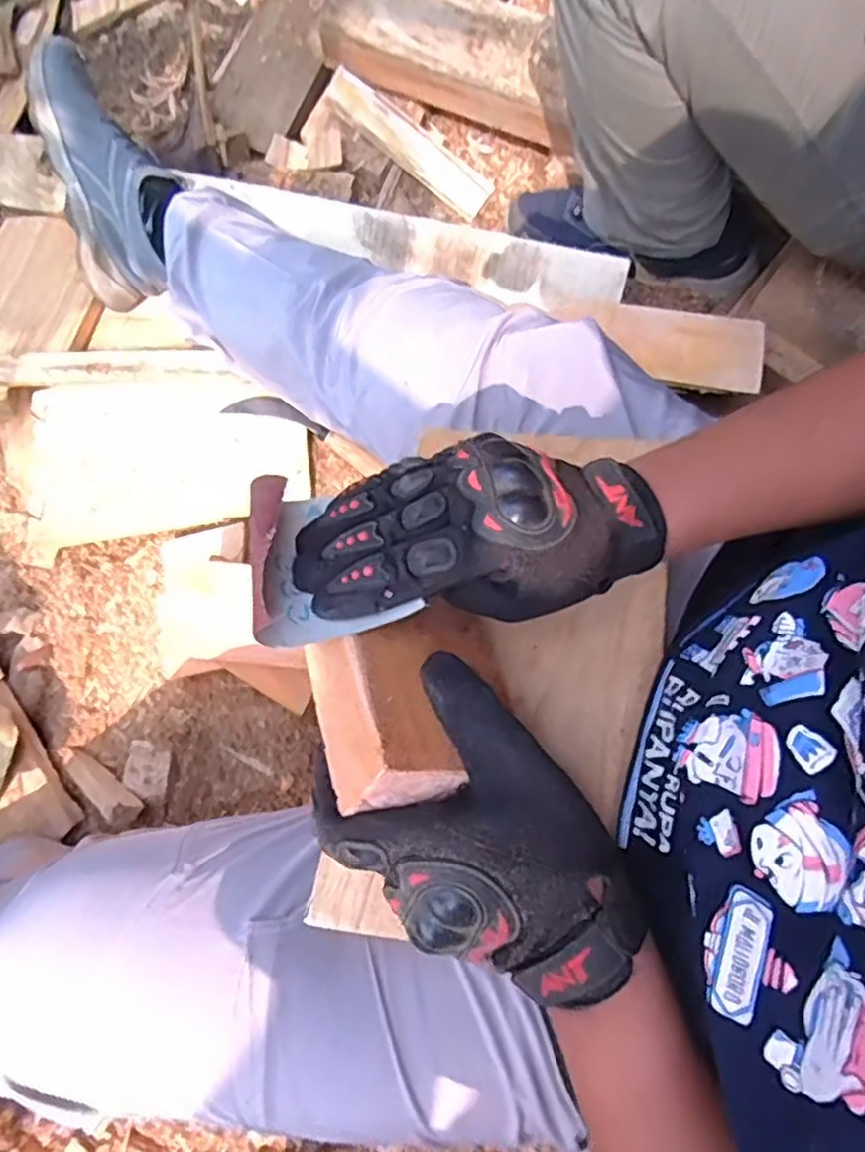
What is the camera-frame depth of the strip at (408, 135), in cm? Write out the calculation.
Edge pixels: (331, 80), (484, 205)
Physical span across the view ≈ 25.0 cm
Apparent span = √((484 - 331)² + (205 - 80)²) = 198 px
Focal length ≈ 700 px
Depth = focal length · physical span / apparent span = 700 · 25.0 / 198 = 88.4 cm
